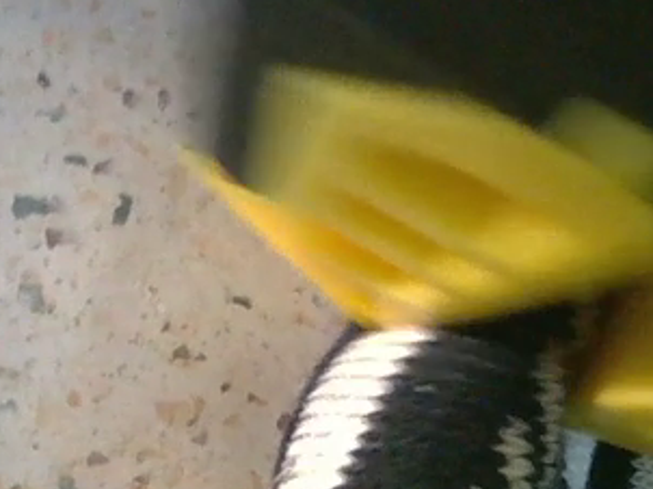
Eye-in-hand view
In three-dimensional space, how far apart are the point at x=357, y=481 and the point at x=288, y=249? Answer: 22 millimeters
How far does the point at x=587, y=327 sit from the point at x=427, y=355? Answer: 16 millimeters
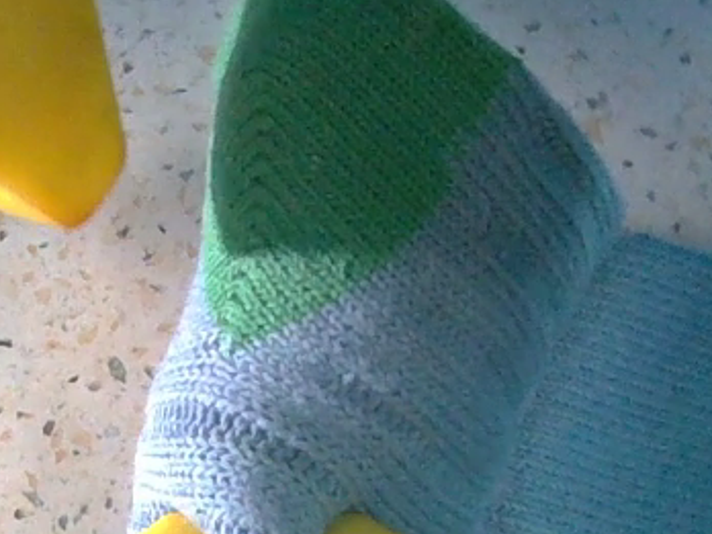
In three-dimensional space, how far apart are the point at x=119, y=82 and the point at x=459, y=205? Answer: 75 millimeters
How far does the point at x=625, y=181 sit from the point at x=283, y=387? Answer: 85 millimeters
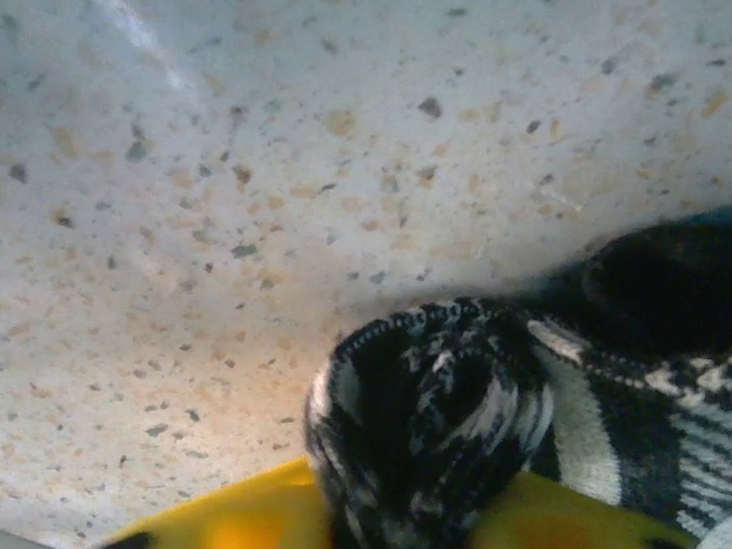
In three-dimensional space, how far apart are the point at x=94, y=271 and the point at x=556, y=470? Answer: 83 millimeters
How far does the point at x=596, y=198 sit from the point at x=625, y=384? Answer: 27 millimeters
